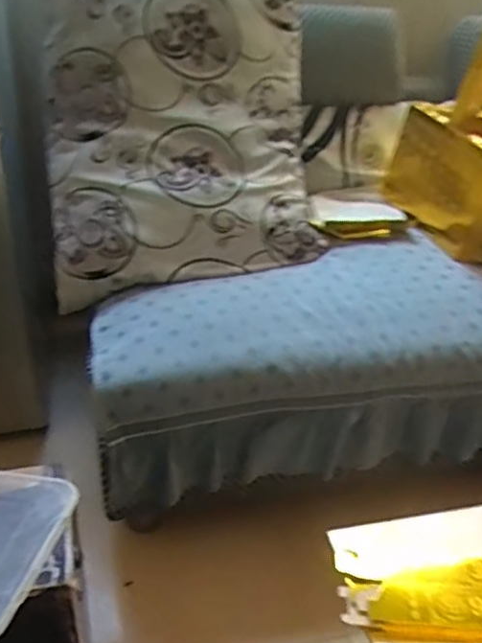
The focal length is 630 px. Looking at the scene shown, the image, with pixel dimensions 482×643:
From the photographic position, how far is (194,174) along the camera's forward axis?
50.42 inches

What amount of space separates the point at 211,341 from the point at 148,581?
0.516 metres

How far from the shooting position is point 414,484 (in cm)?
126.1

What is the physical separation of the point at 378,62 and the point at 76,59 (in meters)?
0.736

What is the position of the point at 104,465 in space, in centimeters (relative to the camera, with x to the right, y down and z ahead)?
(-24.9, 26.3, 115.4)

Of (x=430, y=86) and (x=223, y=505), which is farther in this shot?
(x=430, y=86)

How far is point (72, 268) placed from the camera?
4.104ft

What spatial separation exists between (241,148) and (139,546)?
0.843 m

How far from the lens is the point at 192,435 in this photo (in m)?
1.107

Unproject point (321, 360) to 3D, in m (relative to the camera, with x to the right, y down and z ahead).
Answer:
(0.141, 0.069, 1.105)

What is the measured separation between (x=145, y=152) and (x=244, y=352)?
48.2 cm

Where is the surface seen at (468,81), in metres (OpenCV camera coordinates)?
(0.463, -0.488, 1.296)

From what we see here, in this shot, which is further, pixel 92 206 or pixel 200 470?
pixel 92 206

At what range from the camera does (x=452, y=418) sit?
1210 mm

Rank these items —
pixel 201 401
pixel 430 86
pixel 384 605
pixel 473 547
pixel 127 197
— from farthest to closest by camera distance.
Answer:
pixel 430 86, pixel 127 197, pixel 201 401, pixel 473 547, pixel 384 605

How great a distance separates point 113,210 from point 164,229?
0.386ft

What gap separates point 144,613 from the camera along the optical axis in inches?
48.70

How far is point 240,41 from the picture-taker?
1353mm

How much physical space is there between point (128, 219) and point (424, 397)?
660 millimetres

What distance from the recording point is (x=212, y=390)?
107.7 centimetres

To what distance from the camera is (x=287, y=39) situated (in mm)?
1400

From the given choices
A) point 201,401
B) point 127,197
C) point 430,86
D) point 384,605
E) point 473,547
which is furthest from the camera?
point 430,86

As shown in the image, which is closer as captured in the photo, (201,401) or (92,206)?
(201,401)
